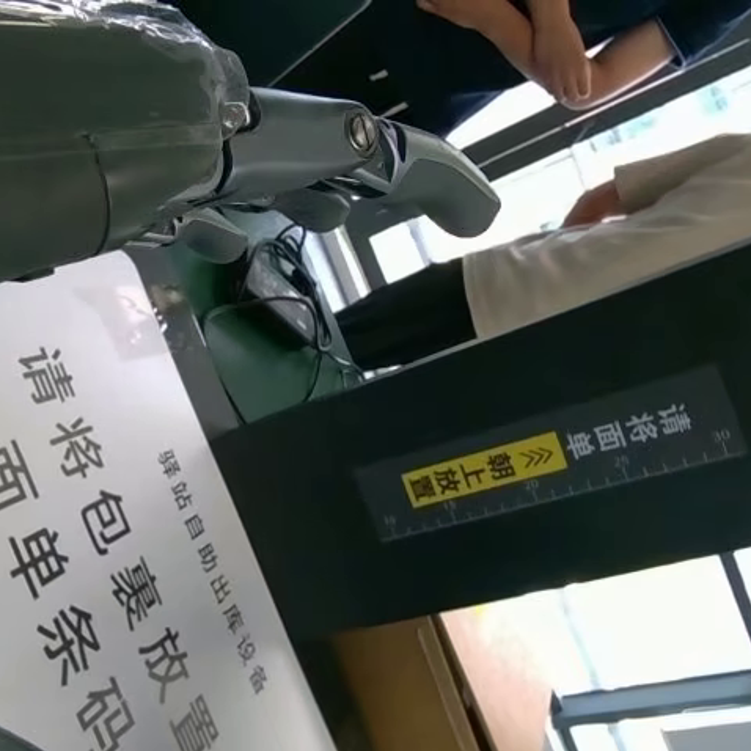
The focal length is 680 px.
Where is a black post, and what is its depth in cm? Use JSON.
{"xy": [632, 454], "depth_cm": 34.4}
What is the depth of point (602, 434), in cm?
34.9
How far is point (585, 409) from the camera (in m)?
0.350
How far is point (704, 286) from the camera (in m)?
0.321
